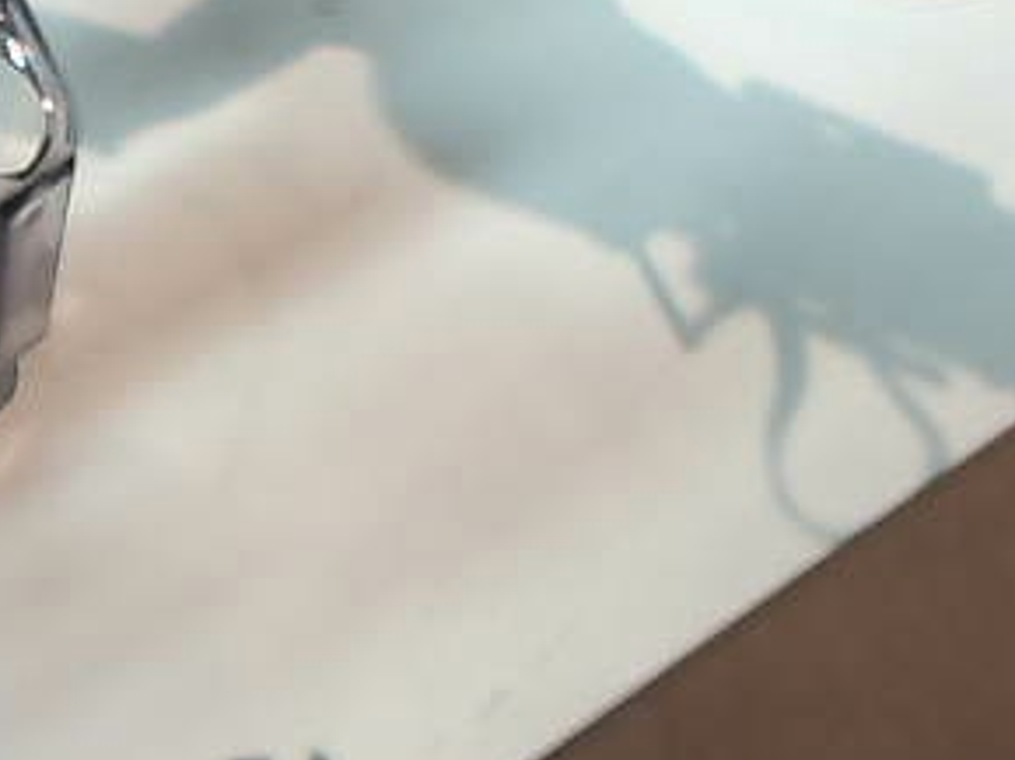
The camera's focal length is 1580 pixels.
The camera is 29.3 cm above the table.
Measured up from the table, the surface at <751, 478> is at 0.0 cm.
